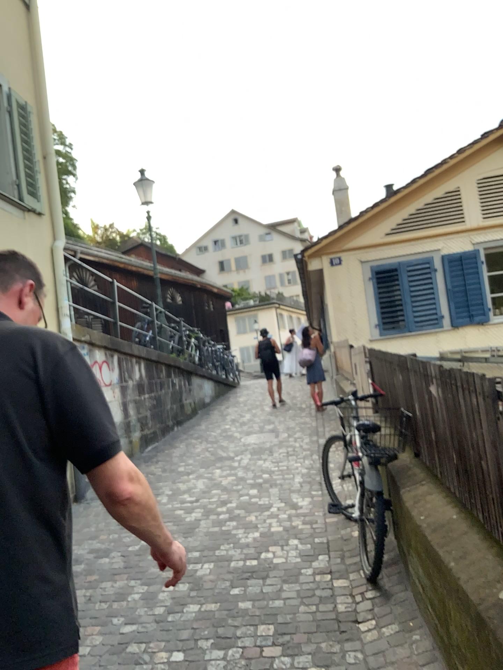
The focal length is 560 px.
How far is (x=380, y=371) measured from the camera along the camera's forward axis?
13.6 feet

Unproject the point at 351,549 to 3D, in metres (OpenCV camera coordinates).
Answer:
(0.66, 1.45, 3.77)

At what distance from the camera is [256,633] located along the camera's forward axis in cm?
287

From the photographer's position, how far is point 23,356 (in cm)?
108

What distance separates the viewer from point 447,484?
248cm

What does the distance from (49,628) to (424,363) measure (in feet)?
6.86

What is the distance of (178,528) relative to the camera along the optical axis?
459cm

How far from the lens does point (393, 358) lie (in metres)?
3.78

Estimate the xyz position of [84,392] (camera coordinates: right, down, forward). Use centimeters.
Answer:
(-33, 12, 110)

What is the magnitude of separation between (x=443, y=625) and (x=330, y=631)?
714 mm

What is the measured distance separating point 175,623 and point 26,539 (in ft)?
7.74

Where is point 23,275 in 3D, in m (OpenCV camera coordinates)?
(-0.54, -0.14, 1.33)

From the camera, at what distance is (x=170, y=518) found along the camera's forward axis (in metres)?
4.84

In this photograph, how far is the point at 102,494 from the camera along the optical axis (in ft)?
3.78

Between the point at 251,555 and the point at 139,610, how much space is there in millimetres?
911

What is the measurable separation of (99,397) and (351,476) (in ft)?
11.6

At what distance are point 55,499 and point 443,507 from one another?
1998mm

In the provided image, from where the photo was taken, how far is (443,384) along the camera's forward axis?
236 centimetres
